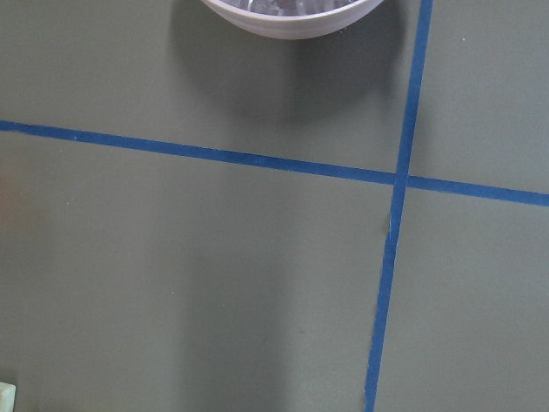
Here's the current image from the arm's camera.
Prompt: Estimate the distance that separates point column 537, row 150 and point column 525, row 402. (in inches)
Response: roughly 8.2 inches

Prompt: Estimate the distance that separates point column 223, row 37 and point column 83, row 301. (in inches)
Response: roughly 10.4 inches

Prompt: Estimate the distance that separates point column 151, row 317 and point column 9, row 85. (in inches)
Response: roughly 9.8 inches

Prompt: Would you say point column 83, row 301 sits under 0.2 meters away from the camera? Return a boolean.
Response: False

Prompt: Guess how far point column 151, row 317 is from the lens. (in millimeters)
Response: Roughly 351 millimeters.

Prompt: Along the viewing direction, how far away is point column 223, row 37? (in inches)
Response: Roughly 14.0 inches from the viewpoint.

